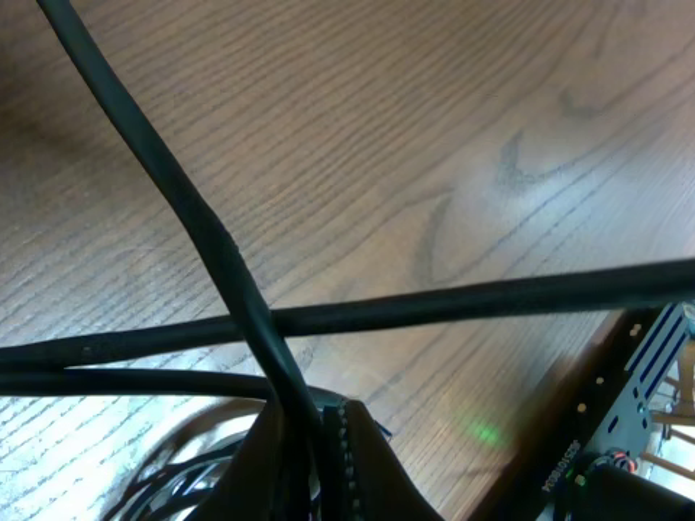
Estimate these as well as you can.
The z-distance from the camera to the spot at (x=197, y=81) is 18.3 cm.
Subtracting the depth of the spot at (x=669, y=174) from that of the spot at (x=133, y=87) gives -26.1 cm.
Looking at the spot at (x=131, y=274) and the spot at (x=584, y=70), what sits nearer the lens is the spot at (x=131, y=274).
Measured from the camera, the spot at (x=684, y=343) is 43.5 cm away.
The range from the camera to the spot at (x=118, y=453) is 17.9 cm.
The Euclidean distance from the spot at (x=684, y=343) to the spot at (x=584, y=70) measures 26.4 cm.
